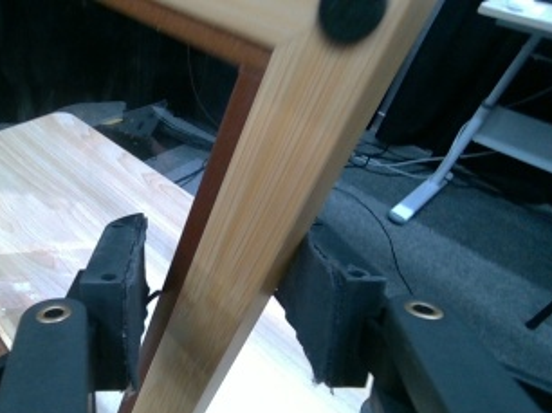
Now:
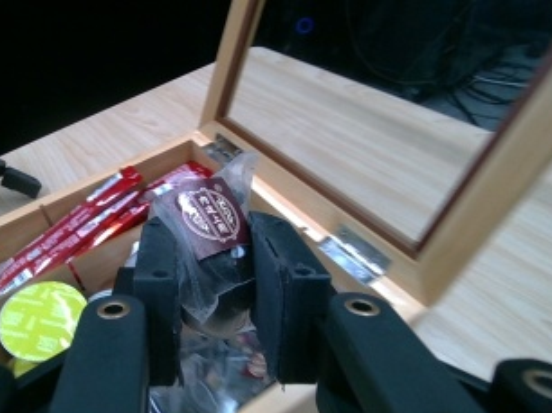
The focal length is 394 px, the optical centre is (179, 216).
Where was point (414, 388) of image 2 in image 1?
on the gripper
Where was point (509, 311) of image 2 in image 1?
out of view
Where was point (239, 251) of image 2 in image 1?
moved
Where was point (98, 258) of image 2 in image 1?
out of view
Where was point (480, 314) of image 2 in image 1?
out of view
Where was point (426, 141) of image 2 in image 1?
hidden
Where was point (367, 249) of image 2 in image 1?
out of view
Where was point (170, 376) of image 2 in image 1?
on the gripper
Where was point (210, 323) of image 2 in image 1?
moved
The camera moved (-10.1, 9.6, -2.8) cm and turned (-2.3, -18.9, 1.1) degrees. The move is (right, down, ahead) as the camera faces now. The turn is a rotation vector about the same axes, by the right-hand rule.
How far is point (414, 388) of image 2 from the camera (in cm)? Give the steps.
Match in image 1: it moves with the camera, so can't triangulate
Estimated depth: about 5.1 cm
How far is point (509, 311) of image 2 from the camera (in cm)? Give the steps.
Match in image 1: out of view, so can't triangulate
Estimated depth: about 26.9 cm
